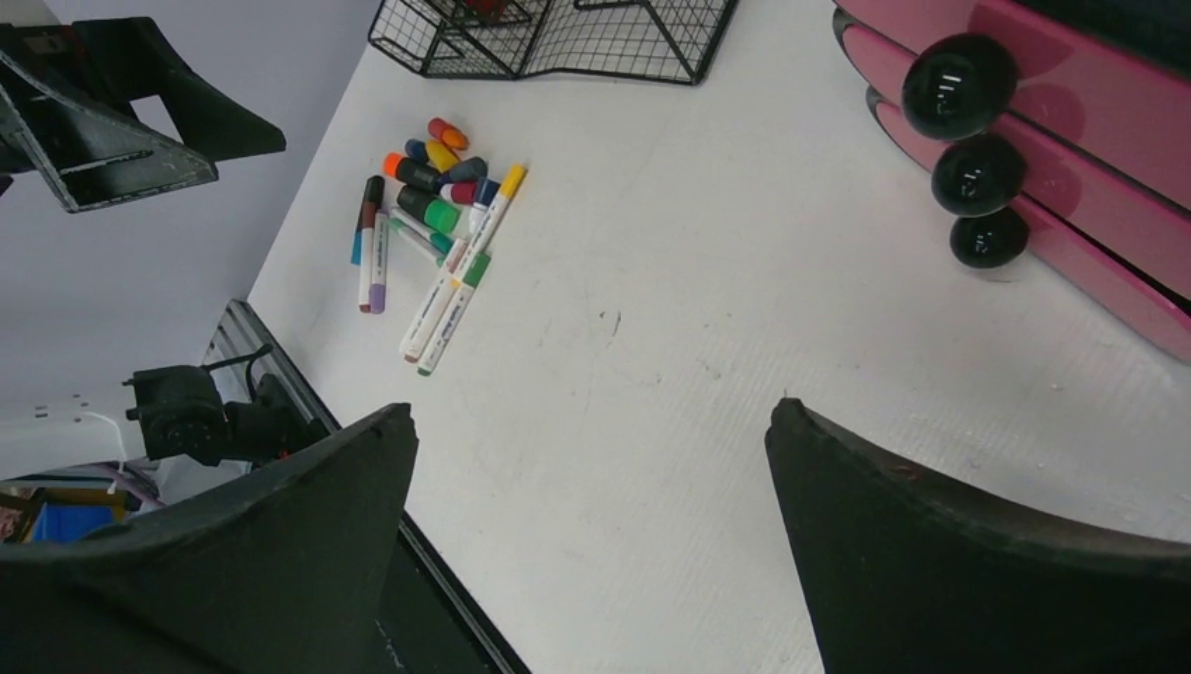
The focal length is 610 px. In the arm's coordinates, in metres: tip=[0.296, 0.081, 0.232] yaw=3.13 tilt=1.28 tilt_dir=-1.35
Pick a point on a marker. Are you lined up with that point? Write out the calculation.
Marker: pixel (493, 214)
Spot straight below the gripper: (845, 480)
Error right in the image ≈ -0.267 m
Error up in the image ≈ 0.244 m
Image right, in the arm's axes = (cos(yaw), sin(yaw)) = (cos(3.13), sin(3.13)) = (-1.000, 0.012)
Image up, in the arm's axes = (-sin(yaw), cos(yaw)) = (-0.012, -1.000)
Move = error right · image right + error up · image up = -0.267 · (-1.000, 0.012) + 0.244 · (-0.012, -1.000) = (0.264, -0.247) m
New position = tip + move = (0.296, 0.081) + (0.264, -0.247) = (0.560, -0.166) m
Length of the move = √(0.264² + (-0.247)²) = 0.362 m
Lined up (within 0.02 m)? 0.362 ≥ 0.02, so no
